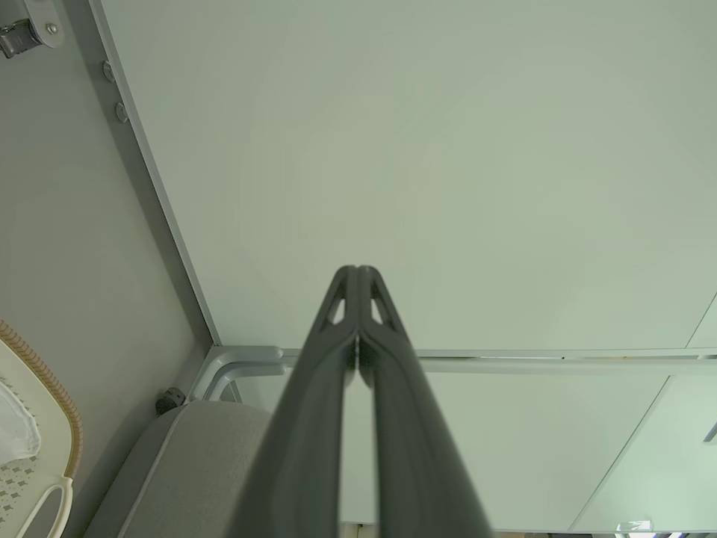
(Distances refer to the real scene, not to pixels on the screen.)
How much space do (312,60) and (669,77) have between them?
529 millimetres

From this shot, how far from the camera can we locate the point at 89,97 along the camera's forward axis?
23.43 inches

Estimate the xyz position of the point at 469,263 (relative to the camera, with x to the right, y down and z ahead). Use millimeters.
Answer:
(229, -12, 758)

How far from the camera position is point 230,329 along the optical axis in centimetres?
91.7

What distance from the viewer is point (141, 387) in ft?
2.449

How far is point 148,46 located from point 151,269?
44.0 cm

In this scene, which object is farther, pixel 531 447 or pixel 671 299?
pixel 531 447

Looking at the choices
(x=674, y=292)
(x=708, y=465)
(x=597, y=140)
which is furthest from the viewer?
(x=708, y=465)

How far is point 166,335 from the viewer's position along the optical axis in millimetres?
833

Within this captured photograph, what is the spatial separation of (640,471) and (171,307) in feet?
4.807

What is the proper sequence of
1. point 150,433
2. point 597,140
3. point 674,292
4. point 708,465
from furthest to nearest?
1. point 708,465
2. point 674,292
3. point 150,433
4. point 597,140

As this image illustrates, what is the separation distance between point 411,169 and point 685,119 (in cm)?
42.4

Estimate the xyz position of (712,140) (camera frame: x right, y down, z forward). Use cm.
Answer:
(56.2, -20.4, 56.5)

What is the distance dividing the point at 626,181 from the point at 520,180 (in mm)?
172

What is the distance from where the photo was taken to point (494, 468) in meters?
1.207

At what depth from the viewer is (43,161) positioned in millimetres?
515

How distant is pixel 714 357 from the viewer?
861mm

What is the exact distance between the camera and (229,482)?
22.97 inches

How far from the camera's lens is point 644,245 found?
688 millimetres

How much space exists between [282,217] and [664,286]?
0.787 meters

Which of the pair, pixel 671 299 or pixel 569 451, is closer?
pixel 671 299

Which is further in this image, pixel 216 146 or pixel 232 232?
pixel 232 232

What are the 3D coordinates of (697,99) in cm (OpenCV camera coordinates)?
(51.2, -25.6, 53.2)
